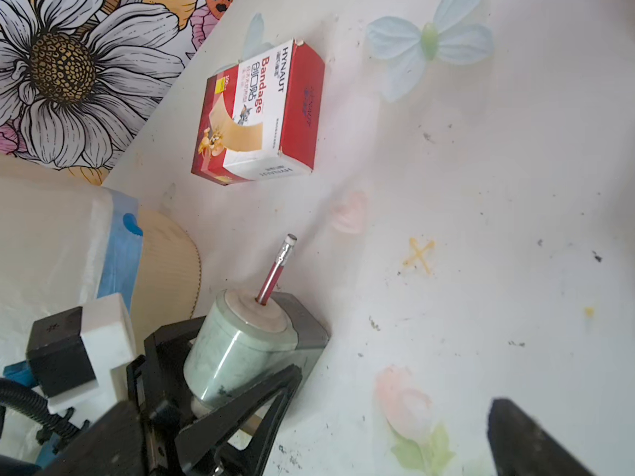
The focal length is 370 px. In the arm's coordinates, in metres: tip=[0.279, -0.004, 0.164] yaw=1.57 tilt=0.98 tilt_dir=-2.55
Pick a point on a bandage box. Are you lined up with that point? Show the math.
Bandage box: pixel (257, 130)
Going straight down, the gripper lands at: (490, 369)
Gap right in the picture ≈ -0.161 m
Gap up in the picture ≈ 0.178 m
Picture right, in the arm's axes = (cos(yaw), sin(yaw)) = (cos(1.57), sin(1.57)) = (0.001, 1.000)
Picture up, in the arm's axes = (-sin(yaw), cos(yaw)) = (-1.000, 0.001)
Move = gap right · picture right + gap up · picture up = -0.161 · (0.001, 1.000) + 0.178 · (-1.000, 0.001) = (-0.178, -0.161) m
Target = tip + move = (0.279, -0.004) + (-0.178, -0.161) = (0.101, -0.165) m
Length of the move = √((-0.178)² + (-0.161)²) = 0.240 m
Lined up (within 0.02 m)? 0.240 ≥ 0.02, so no
